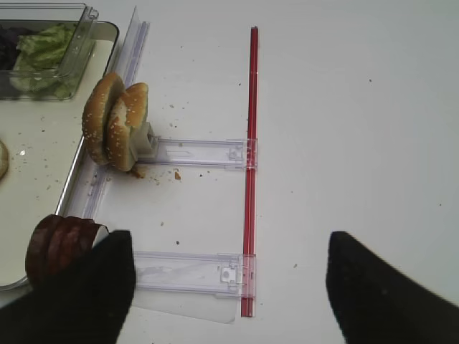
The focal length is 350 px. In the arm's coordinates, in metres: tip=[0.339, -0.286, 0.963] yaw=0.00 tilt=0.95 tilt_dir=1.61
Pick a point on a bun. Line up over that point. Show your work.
Bun: pixel (109, 89)
Where the gripper would land: (243, 335)
Gap right in the image ≈ -0.120 m
Gap up in the image ≈ 0.198 m
Image right, in the arm's axes = (cos(yaw), sin(yaw)) = (cos(0.00), sin(0.00)) = (1.000, 0.000)
Image up, in the arm's axes = (-sin(yaw), cos(yaw)) = (0.000, 1.000)
Move = gap right × image right + gap up × image up = -0.120 × (1.000, 0.000) + 0.198 × (0.000, 1.000) = (-0.120, 0.198) m
Goal = tip + move = (0.339, -0.286) + (-0.120, 0.198) = (0.219, -0.088) m
Distance to move = √((-0.120)² + 0.198²) = 0.232 m
Already lined up (within 0.02 m)? 0.232 ≥ 0.02, so no
